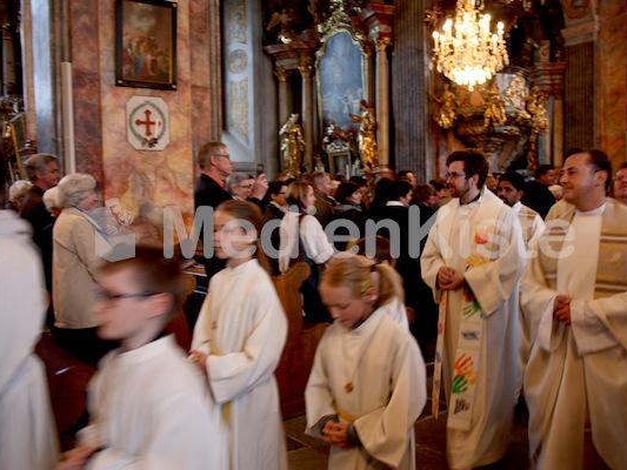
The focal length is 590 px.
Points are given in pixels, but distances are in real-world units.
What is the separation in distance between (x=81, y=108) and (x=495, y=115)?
9.51 metres

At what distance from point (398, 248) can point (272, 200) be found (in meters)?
1.45

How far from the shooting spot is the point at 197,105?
7.16m

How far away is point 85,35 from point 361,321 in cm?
536

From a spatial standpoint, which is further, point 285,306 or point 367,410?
point 285,306

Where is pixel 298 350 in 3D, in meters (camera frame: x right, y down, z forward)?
(-0.13, 0.96, 4.87)

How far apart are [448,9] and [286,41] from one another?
482 cm

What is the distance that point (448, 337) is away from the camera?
13.2ft

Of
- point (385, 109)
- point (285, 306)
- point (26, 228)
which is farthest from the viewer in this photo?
point (385, 109)

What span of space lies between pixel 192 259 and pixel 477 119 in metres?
9.65

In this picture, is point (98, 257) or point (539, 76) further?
point (539, 76)

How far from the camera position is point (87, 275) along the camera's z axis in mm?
4119

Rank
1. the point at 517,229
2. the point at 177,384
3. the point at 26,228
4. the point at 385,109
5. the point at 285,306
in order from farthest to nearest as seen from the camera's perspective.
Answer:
the point at 385,109, the point at 285,306, the point at 517,229, the point at 26,228, the point at 177,384

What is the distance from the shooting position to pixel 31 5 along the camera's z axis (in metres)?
6.79

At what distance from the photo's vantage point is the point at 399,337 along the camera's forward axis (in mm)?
2437

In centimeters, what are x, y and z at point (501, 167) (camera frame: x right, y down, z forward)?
(508, -183, 1574)

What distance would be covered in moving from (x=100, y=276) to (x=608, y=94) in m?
15.6

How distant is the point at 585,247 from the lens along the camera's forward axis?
3.25 m

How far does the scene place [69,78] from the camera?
4.33 m

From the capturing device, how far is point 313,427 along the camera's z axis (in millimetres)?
2524

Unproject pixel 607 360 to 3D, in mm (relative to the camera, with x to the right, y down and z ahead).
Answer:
(1580, 673, 3116)

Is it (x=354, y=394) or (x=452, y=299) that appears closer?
(x=354, y=394)

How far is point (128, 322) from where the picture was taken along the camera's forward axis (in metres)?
1.68
